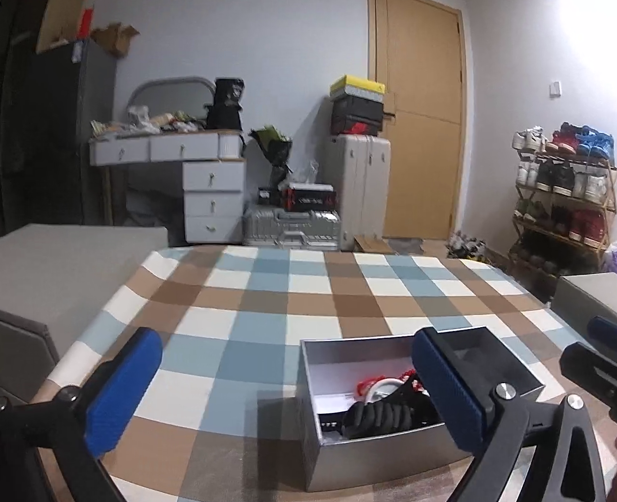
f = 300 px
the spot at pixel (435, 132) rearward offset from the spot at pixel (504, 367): 188 cm
